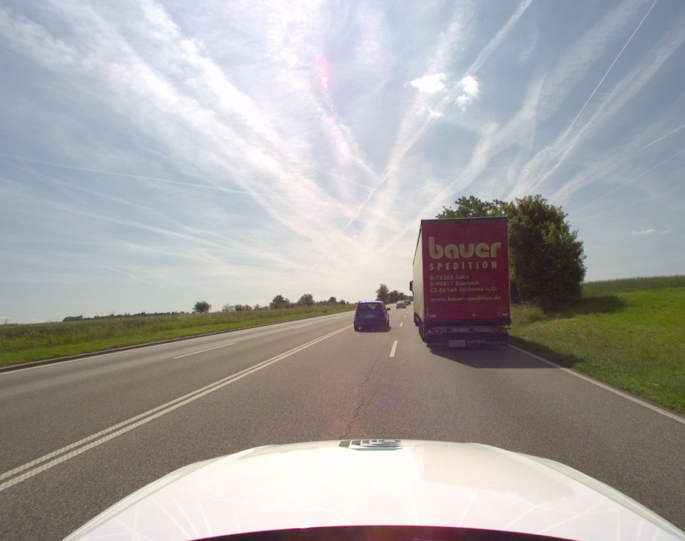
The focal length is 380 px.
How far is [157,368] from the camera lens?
9.49 metres

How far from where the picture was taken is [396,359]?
31.2 ft

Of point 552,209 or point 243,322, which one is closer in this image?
point 552,209

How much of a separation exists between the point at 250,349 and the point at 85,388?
5.63 metres

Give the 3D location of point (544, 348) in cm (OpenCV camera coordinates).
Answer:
(572, 218, 1026)

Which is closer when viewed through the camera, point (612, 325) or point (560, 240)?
point (612, 325)

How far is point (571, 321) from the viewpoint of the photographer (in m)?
15.3

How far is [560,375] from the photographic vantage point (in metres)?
6.94

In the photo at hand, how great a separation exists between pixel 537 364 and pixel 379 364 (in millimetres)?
3650

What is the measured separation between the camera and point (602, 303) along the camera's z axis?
57.7ft

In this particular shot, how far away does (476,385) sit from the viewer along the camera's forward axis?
642cm

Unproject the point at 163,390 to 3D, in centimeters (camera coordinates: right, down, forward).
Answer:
(-328, 221, 710)

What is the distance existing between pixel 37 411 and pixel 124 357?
646 cm

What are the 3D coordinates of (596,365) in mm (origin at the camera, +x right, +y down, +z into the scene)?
(5246, 1922, 7402)

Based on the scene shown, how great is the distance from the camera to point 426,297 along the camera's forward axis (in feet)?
35.7

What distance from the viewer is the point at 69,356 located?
11985 mm

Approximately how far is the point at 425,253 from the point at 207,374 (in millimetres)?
6560

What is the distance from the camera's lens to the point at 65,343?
14.2 meters

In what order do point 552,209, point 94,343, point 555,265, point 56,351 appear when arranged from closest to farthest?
point 56,351 → point 94,343 → point 555,265 → point 552,209

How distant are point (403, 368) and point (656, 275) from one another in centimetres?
4247

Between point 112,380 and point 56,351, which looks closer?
point 112,380

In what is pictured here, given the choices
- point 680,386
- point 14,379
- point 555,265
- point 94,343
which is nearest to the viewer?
point 680,386

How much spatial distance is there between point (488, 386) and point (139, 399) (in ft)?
19.2
